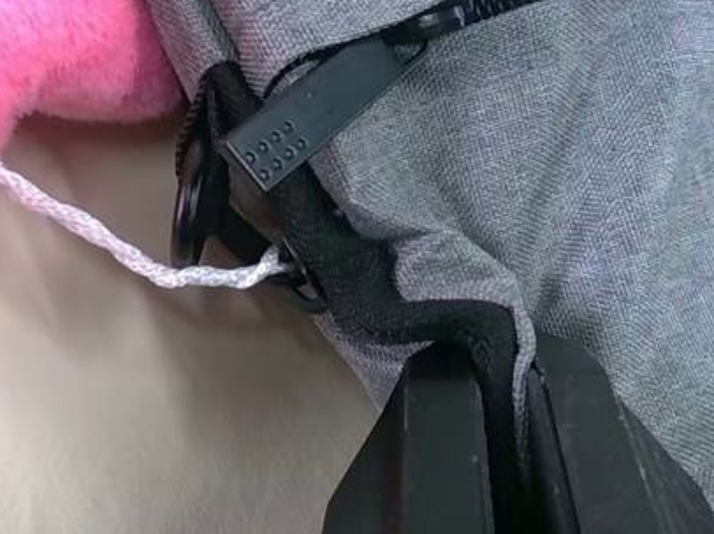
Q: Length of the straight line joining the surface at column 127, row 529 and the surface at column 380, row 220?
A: 2.6 in
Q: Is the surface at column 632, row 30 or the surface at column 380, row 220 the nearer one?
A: the surface at column 380, row 220
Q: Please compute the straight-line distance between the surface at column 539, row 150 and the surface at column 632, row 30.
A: 1.3 in
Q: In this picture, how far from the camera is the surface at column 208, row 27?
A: 4.0 in
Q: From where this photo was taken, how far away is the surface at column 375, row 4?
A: 4.0 in
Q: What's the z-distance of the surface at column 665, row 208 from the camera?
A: 4.4 in
